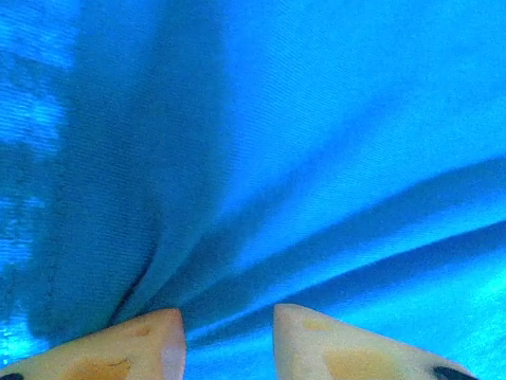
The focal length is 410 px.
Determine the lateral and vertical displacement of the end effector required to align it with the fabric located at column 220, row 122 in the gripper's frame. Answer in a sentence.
The gripper should go 0.001 meters to the left and 0.043 meters up.
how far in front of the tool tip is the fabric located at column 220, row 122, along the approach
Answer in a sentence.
The fingertips would come level with the fabric located at column 220, row 122 after a forward move of 0.018 meters.
